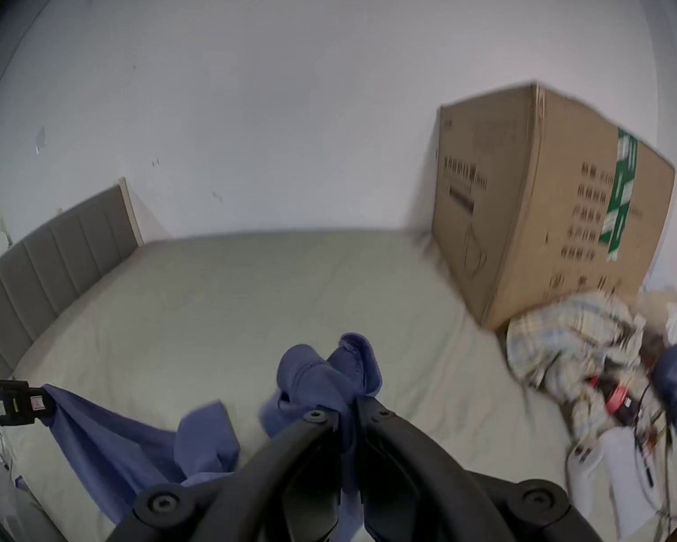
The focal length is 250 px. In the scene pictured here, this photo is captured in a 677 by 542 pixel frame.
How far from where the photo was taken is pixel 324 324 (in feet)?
1.769

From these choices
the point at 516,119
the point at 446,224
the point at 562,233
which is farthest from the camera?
the point at 446,224

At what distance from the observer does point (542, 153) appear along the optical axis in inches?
11.70

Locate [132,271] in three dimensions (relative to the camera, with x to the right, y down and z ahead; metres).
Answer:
(-0.864, -0.014, 0.844)

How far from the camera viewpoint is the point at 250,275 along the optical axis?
2.435 feet

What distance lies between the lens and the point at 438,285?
2.140 ft

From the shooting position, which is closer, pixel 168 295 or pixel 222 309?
pixel 222 309

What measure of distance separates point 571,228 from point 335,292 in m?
0.560

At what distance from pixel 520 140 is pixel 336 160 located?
71.3 cm

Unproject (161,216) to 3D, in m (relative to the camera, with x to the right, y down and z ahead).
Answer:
(-0.920, -0.297, 1.104)

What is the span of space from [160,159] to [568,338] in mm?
1590

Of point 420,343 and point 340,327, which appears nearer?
point 420,343

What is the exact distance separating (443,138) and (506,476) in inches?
37.35

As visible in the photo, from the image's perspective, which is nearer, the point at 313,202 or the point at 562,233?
the point at 562,233

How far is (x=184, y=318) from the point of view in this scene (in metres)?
0.574

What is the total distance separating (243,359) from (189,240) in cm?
87.0

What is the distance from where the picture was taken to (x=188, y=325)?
552 mm

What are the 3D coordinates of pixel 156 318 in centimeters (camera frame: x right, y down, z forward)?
(-50.0, 12.0, 57.6)

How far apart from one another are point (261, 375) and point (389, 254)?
555 mm

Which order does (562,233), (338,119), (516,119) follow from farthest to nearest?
1. (338,119)
2. (562,233)
3. (516,119)

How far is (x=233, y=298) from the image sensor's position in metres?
0.644

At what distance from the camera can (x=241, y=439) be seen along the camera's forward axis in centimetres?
31.6

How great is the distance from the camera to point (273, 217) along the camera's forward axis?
107.0 cm
